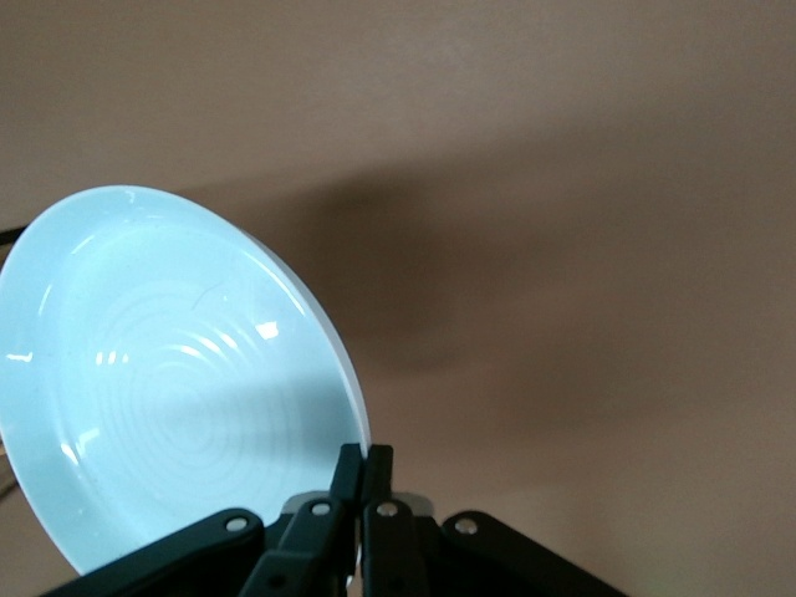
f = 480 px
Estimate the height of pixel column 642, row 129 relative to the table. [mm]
0

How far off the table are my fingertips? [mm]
301

